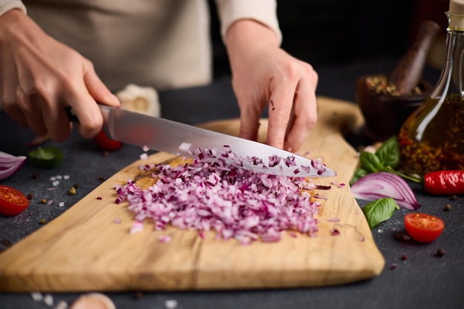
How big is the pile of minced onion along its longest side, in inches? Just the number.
6.4
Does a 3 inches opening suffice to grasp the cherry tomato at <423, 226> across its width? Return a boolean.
True
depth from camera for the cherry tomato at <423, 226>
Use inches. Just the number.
23.0
